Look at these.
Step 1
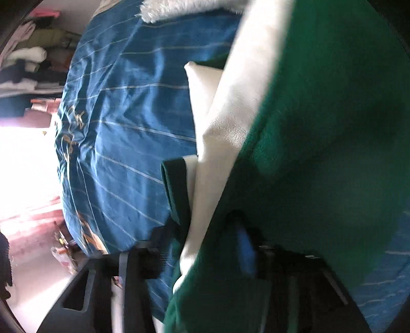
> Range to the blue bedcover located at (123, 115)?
The camera is 18.3 cm from the blue bedcover located at (123, 115).
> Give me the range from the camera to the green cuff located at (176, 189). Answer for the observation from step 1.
Maybe 9.2 cm.
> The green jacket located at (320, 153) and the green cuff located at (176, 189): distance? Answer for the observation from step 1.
Somewhere around 9.6 cm.
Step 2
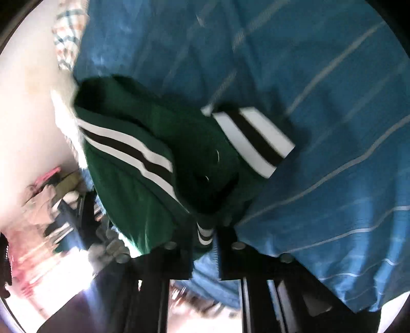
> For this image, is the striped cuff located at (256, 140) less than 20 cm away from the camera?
Yes
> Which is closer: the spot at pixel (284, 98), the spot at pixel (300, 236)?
It looks like the spot at pixel (284, 98) is nearer.
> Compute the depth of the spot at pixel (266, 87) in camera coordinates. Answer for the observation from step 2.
10.5 cm, roughly.
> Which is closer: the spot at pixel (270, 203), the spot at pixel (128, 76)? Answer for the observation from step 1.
It's the spot at pixel (270, 203).
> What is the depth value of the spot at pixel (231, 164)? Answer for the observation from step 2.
The camera is 13.0 cm from the spot at pixel (231, 164).
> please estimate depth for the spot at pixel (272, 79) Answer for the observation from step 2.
The depth is 10.0 cm.
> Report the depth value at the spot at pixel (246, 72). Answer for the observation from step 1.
I'd estimate 7.7 cm.
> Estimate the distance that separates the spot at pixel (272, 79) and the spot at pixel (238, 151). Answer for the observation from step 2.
Close to 6.5 cm.
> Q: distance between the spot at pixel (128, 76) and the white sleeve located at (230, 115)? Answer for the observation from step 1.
About 17.4 cm, straight-line.
